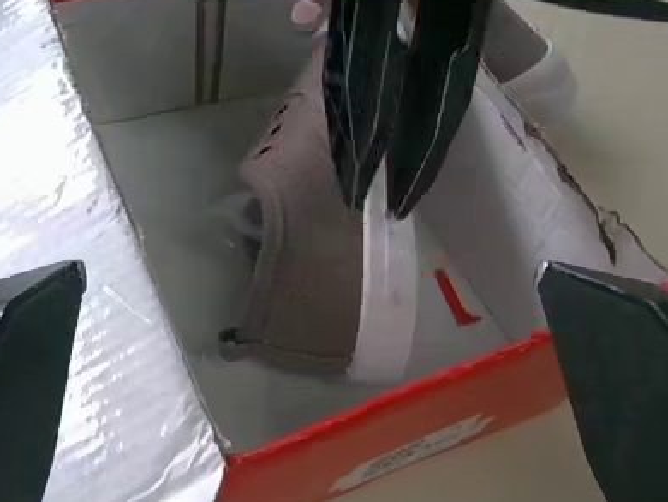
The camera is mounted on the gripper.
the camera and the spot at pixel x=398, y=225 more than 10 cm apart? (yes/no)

Yes.

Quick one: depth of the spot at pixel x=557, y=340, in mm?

Roughly 105 mm.

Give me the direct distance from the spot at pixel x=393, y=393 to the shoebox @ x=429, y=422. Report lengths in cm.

Roughly 3.3 cm.

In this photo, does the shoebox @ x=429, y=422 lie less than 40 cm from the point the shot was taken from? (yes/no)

Yes.

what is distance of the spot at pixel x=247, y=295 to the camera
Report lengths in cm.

Roughly 26.1 cm.

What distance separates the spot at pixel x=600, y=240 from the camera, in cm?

Roughly 22.4 cm.

